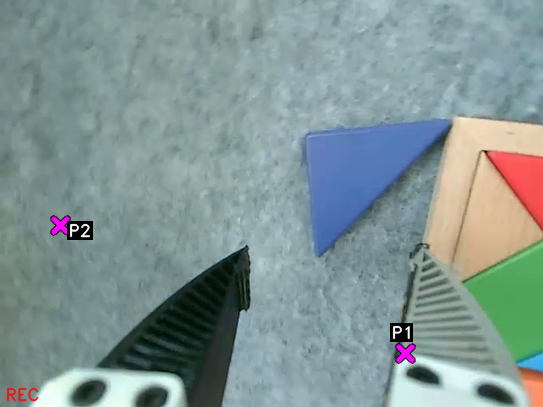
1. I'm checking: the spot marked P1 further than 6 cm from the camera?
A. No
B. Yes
B
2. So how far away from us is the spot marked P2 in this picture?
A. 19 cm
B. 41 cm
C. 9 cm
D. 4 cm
A
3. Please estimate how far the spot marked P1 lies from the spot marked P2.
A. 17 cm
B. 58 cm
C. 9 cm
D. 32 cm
A
